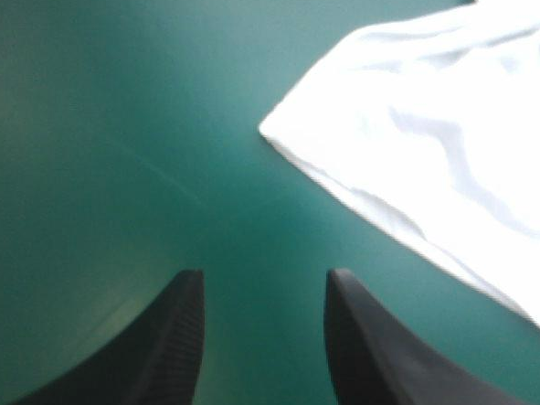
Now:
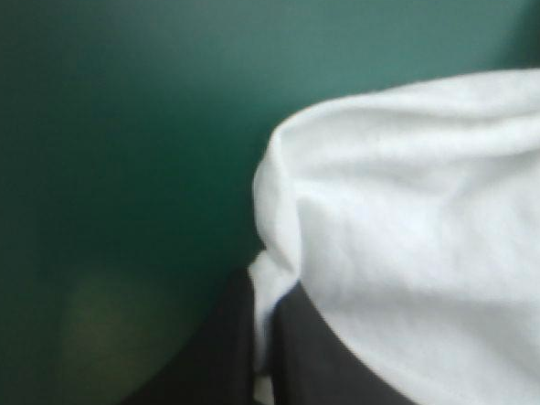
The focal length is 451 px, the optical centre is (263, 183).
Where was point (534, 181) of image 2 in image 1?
[467, 75]
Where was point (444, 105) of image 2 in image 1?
[422, 34]
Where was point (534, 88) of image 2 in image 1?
[469, 28]
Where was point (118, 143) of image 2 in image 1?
[262, 41]
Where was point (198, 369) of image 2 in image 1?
on the gripper
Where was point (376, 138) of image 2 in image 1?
[387, 47]
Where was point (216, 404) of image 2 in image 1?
on the gripper
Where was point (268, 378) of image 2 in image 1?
on the gripper
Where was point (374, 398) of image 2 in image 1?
on the gripper
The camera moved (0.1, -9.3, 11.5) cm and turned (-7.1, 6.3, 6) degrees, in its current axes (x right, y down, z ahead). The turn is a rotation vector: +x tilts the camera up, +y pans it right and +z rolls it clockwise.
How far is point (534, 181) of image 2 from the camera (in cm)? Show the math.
Match in image 1: (467, 75)
Lens distortion: small
Without the rotation = (467, 75) rotated by (7.1, -6.3, -6) degrees = (402, 1)
Parallax in y = 1 - 181 = -180 px
Pixels from centre = 1 - 183 = -182 px
Depth = (focal length × move down - pixels from centre × move ahead) / parallax = (451 × (-9.3) - (-182) × 11.5) / (-180) = (-4194.3 - (-2093)) / (-180) = -2101.3 / (-180) = 11.7 cm
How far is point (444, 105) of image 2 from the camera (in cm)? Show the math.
Match in image 1: (422, 34)
Lens distortion: small
Without the rotation = (422, 34) rotated by (7.1, -6.3, -6) degrees = (355, -39)
Parallax in y = -39 - 105 = -144 px
Pixels from centre = -39 - 183 = -222 px
Depth = (focal length × move down - pixels from centre × move ahead) / parallax = (451 × (-9.3) - (-222) × 11.5) / (-144) = (-4194.3 - (-2553)) / (-144) = -1641.3 / (-144) = 11.4 cm
